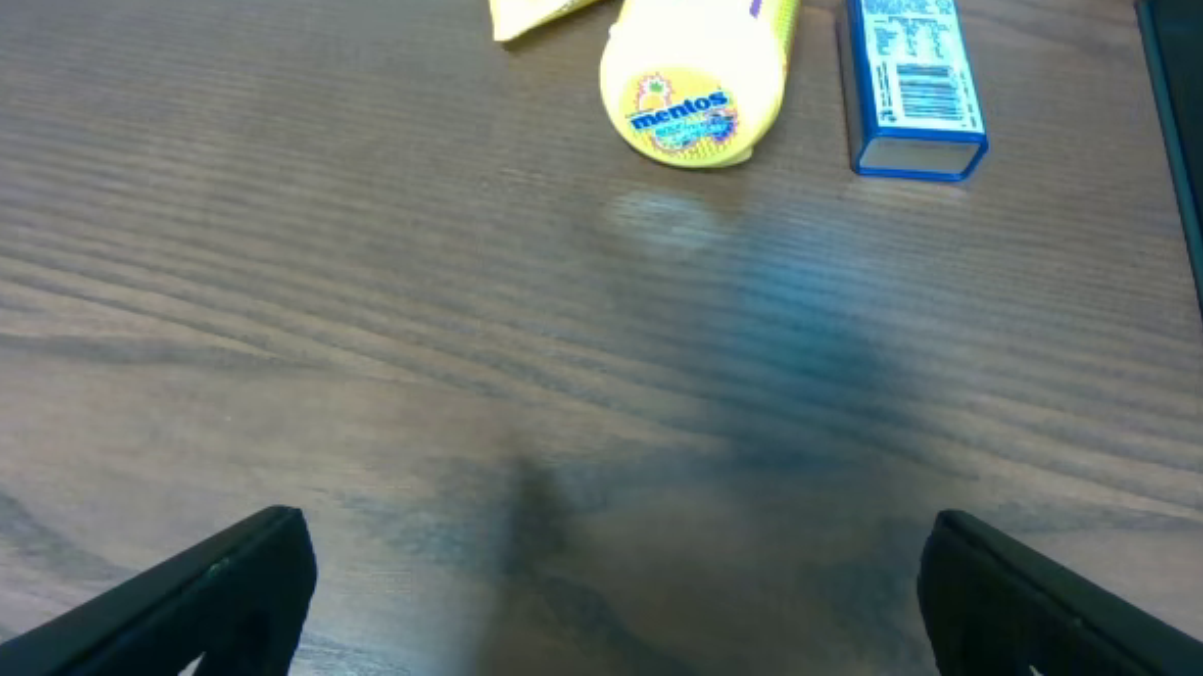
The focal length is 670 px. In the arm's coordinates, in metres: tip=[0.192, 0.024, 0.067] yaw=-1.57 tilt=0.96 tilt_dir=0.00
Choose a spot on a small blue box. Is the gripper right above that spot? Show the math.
Small blue box: at (918, 131)
Spot straight below the gripper: (603, 600)
Error right in the image ≈ 0.098 m
Error up in the image ≈ 0.136 m
Image right, in the arm's axes = (cos(yaw), sin(yaw)) = (cos(-1.57), sin(-1.57)) = (0.001, -1.000)
Image up, in the arm's axes = (-sin(yaw), cos(yaw)) = (1.000, 0.001)
Move = error right × image right + error up × image up = 0.098 × (0.001, -1.000) + 0.136 × (1.000, 0.001) = (0.136, -0.098) m
Target = tip + move = (0.192, 0.024) + (0.136, -0.098) = (0.328, -0.074) m
Length of the move = √(0.136² + (-0.098)²) = 0.168 m
Lined up (within 0.02 m)? 0.168 ≥ 0.02, so no
